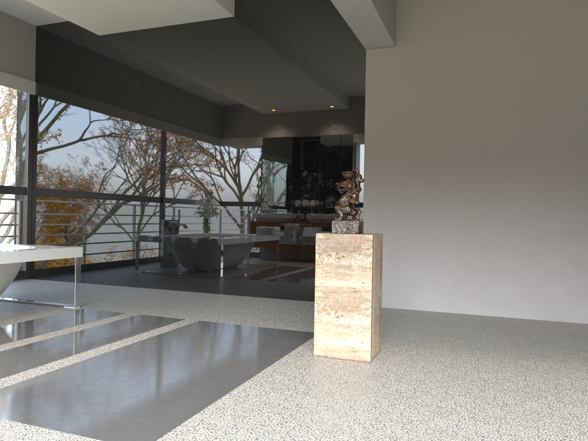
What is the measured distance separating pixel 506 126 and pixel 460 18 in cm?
101

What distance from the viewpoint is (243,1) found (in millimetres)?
5057

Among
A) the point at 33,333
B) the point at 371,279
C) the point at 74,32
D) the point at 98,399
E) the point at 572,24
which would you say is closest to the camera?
the point at 98,399

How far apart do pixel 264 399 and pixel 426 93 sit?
3165mm

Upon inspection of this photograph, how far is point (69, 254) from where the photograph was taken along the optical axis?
412 cm

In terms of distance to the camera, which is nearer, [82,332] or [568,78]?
[82,332]

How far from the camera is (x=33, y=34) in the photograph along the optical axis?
601cm

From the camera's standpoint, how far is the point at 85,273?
5733 mm

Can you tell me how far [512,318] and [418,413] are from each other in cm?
242

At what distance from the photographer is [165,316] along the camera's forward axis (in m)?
3.93

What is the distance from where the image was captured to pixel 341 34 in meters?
4.69

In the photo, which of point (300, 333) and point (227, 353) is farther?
point (300, 333)

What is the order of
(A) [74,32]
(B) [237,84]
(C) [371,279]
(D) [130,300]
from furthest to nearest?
1. (A) [74,32]
2. (B) [237,84]
3. (D) [130,300]
4. (C) [371,279]

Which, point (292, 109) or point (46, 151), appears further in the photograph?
point (46, 151)

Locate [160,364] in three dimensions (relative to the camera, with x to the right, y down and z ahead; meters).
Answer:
(-0.70, 0.78, 2.66)

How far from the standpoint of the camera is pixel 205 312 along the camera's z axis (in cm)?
412

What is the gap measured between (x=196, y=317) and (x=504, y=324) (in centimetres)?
235

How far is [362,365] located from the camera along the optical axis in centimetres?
272

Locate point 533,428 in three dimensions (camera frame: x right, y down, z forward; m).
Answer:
(0.90, 0.81, 1.93)

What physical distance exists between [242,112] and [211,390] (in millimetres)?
3302

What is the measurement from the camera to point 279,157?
193 inches

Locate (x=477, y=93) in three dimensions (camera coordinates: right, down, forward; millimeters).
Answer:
(1536, -1018, 4264)

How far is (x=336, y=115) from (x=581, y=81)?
200 cm
